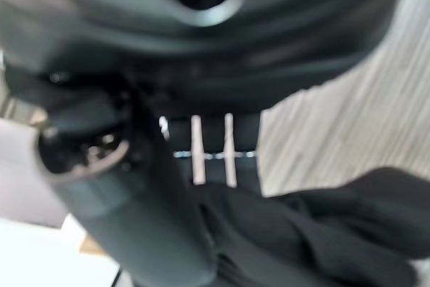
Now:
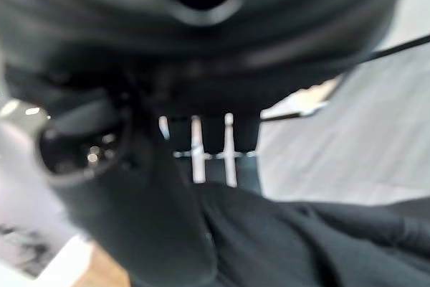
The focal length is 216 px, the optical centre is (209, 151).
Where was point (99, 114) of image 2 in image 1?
on the gripper
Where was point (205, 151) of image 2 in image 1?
moved
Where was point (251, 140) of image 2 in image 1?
on the gripper
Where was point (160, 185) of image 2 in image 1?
on the gripper
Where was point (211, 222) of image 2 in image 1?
on the gripper
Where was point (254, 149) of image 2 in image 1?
on the gripper
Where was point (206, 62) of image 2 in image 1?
on the gripper
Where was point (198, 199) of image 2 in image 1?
on the gripper
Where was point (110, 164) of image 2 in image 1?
on the gripper
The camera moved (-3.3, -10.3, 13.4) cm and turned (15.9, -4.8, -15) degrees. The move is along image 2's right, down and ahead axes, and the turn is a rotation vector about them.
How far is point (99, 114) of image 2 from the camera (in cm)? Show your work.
Same point in image 1: it moves with the camera, so can't triangulate
Depth ~ 6.3 cm
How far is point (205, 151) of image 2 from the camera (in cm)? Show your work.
Same point in image 1: it moved, so can't triangulate
Depth ~ 13.5 cm
